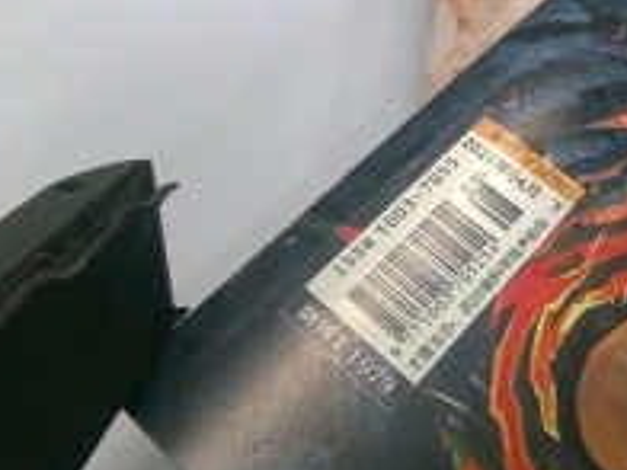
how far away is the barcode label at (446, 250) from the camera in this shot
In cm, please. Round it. Approximately 9 centimetres
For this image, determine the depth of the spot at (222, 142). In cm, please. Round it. Approximately 15 centimetres
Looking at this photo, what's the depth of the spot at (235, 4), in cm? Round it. Approximately 16 centimetres
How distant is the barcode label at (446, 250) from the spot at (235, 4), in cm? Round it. Approximately 10 centimetres
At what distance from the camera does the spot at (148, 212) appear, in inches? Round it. Approximately 3 inches
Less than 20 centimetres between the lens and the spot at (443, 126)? Yes
